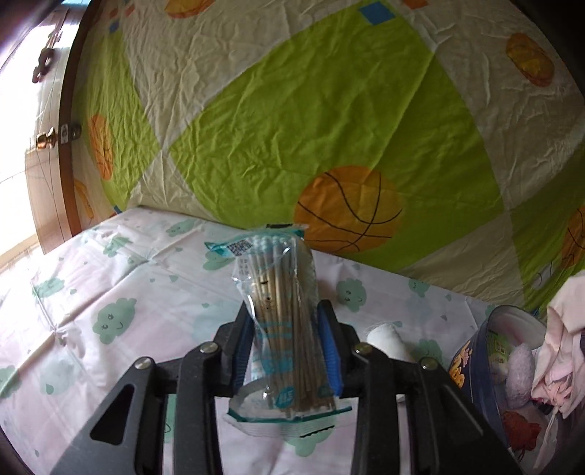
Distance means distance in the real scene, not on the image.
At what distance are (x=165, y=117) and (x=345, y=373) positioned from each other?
40.4cm

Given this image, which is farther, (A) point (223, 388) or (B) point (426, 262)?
(B) point (426, 262)

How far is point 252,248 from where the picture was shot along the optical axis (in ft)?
0.38

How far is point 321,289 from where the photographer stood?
0.28 metres

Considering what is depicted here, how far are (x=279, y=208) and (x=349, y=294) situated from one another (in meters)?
0.15

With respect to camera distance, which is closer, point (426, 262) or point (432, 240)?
point (432, 240)

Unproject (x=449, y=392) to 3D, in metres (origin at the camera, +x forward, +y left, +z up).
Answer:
(0.048, -0.055, -0.048)

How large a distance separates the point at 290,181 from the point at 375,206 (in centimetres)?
11.8

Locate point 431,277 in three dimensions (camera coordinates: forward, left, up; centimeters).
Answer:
(32.1, -24.9, -4.8)

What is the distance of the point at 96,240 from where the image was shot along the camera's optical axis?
0.29 meters

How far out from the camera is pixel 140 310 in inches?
7.80

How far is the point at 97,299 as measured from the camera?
189 millimetres

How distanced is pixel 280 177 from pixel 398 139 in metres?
0.16

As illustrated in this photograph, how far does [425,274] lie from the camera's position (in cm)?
32.1

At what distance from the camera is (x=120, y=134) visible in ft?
1.04

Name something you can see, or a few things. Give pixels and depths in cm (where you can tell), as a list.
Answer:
- white rolled bandage (386, 339): 18.3 cm
- tin (471, 365)
- cloud-print sheet (110, 292): 20.4 cm
- wooden door (55, 139)

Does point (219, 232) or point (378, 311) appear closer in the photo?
point (378, 311)

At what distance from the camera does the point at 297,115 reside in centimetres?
24.1
